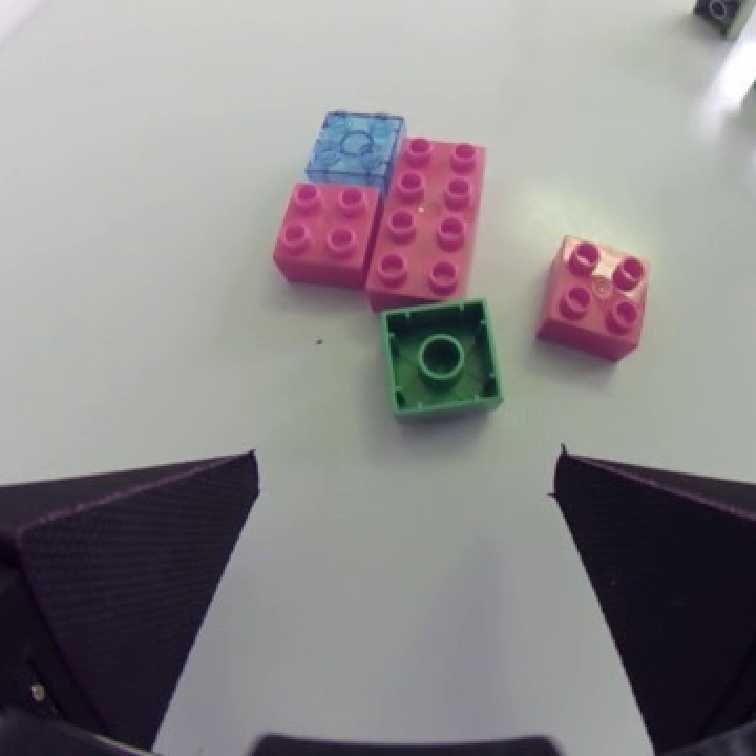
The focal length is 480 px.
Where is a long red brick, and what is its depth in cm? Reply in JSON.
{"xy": [425, 217], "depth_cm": 15.3}
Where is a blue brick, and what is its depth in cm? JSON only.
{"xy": [355, 145], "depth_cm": 16.6}
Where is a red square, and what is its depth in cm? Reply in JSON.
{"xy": [324, 232], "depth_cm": 15.4}
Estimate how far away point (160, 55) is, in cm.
22.5
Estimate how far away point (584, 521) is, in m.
0.097
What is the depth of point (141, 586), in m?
0.063
